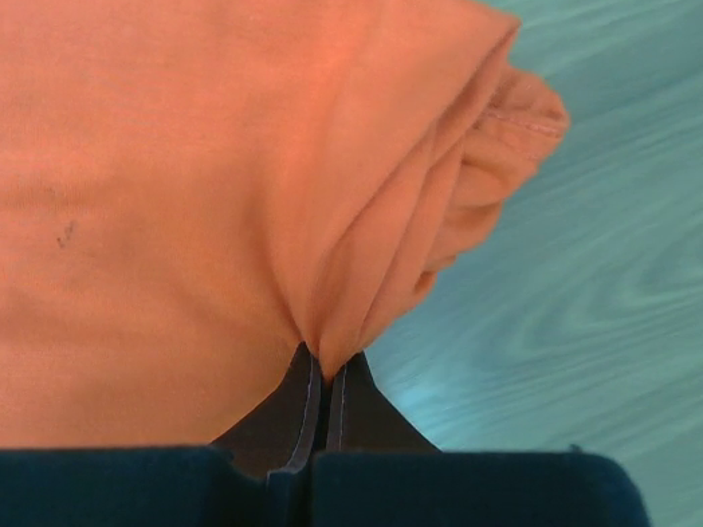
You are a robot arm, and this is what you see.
Of point 323,95 and point 632,154, the one nearer the lens is point 323,95.
Relative to the camera, point 82,157 sits at a depth of 149 millimetres.
A string stretched from point 632,154 to point 234,291 would measure 141 millimetres.
The distance from the camera to point 234,291 is 152 millimetres.
Point 40,338 is at a depth of 150 millimetres.
As far as I can tell, point 93,325 is 150 millimetres from the camera.
Relative to the camera, point 124,297 sits at a depth of 151 millimetres.
